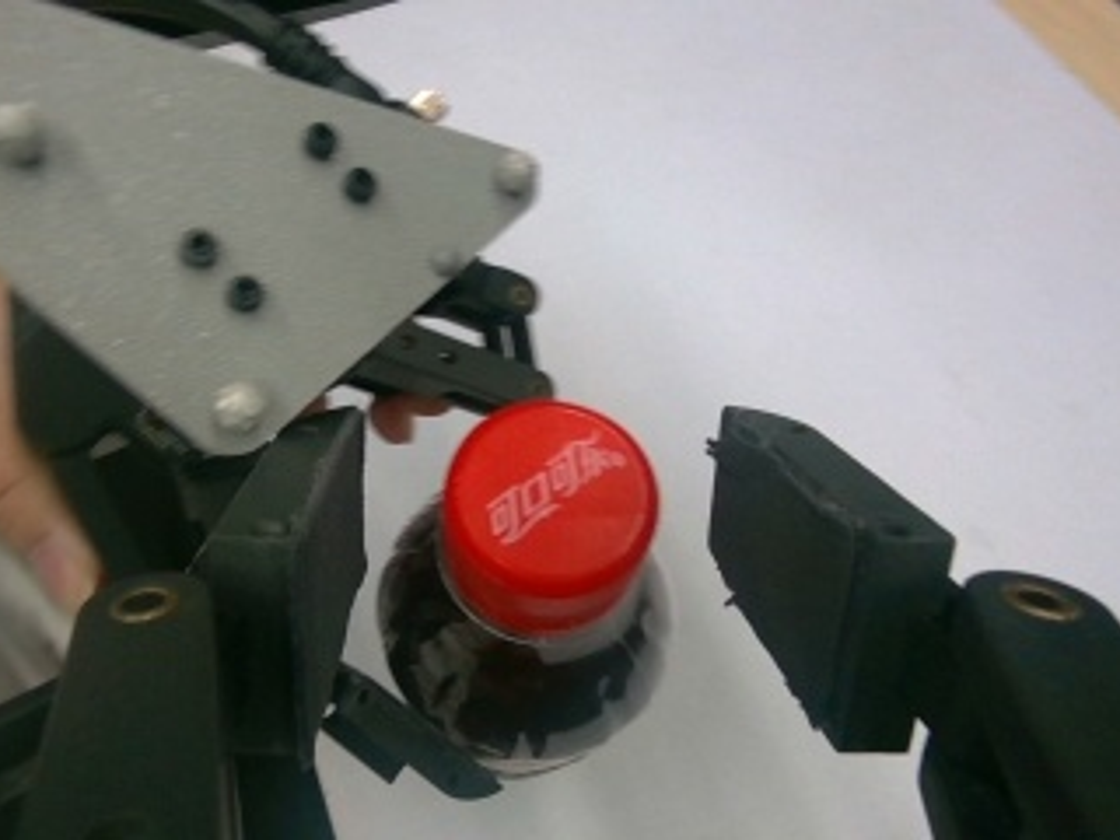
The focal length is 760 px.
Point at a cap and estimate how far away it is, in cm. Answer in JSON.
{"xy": [544, 491], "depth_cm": 8.9}
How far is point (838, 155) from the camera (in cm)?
40.1
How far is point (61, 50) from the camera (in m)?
0.069
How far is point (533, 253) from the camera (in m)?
0.376
